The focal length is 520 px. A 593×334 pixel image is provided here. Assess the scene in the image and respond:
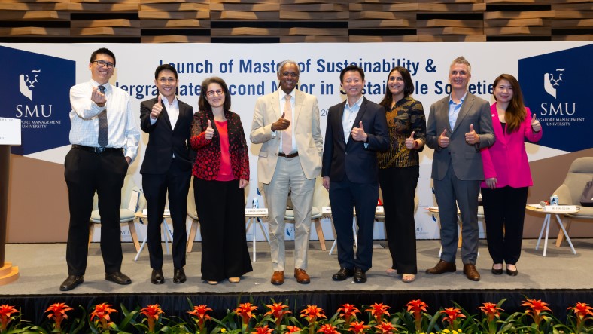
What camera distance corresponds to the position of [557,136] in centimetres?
663

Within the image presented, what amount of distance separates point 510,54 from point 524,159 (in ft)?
8.68

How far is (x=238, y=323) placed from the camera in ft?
11.5

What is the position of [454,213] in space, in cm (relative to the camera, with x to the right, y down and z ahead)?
(134, 40, 445)

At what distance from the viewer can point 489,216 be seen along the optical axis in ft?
14.6

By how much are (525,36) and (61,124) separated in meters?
6.08

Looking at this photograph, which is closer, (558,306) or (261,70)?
(558,306)

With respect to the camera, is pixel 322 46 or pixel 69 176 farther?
pixel 322 46

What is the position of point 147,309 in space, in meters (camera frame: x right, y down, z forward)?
(-0.93, 0.88, 3.24)

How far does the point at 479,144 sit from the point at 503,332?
1.55m

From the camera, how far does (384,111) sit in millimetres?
4242

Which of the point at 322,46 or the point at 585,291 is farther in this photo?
the point at 322,46

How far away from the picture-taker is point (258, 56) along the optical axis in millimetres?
6453

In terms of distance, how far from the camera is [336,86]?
649 centimetres

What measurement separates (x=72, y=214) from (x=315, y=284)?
6.48 ft

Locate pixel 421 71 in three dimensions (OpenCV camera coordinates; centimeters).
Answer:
(155, -119, 650)

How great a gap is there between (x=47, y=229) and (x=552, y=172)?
20.8 feet

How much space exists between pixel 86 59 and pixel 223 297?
13.1ft

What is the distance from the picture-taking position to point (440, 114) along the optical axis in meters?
4.43

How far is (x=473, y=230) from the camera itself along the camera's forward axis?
4.38m

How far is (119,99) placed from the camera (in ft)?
13.6
